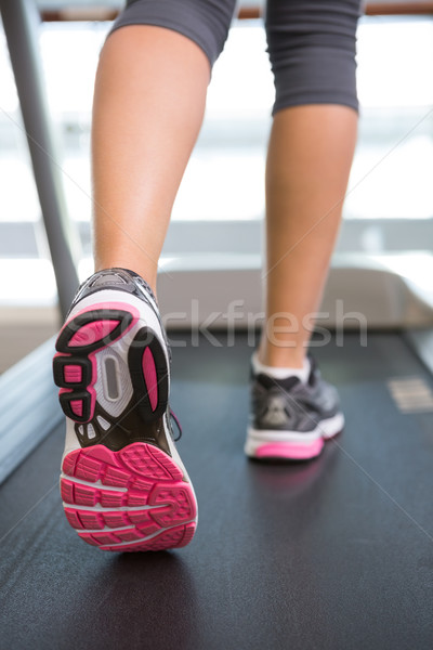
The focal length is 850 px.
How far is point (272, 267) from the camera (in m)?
0.941
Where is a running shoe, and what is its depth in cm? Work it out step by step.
Location: (120, 420)
Endpoints: (103, 271), (135, 550)
Size in pixels = √((135 - 103)² + (550 - 271)²) = 281 px
Actual size ≈ 23.0 cm
Depth = focal length × actual size / size in pixels = 850 × 23.0 / 281 = 69.6 cm
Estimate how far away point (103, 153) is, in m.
0.715
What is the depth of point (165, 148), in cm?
71.9
